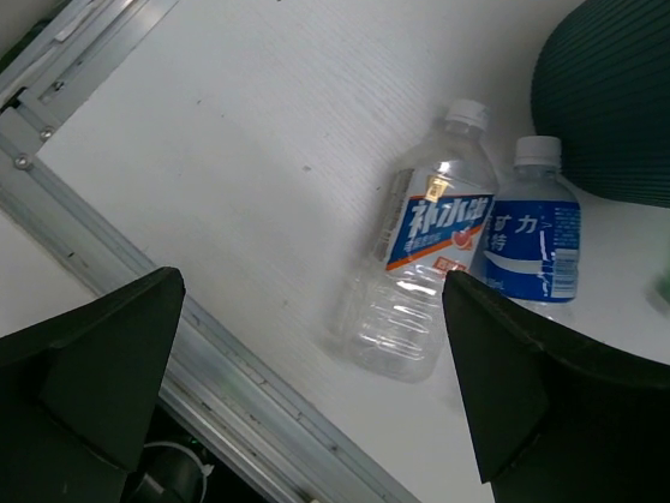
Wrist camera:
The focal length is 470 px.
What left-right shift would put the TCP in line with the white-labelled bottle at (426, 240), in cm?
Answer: right 6.9 centimetres
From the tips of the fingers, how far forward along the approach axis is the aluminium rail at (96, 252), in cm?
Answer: around 13.4 centimetres
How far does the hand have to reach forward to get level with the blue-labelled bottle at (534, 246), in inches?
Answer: around 4.3 inches
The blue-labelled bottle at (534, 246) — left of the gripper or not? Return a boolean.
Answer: false
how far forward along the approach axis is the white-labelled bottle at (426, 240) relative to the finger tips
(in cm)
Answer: around 10.6 centimetres
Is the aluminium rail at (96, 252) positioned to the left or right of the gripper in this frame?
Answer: left
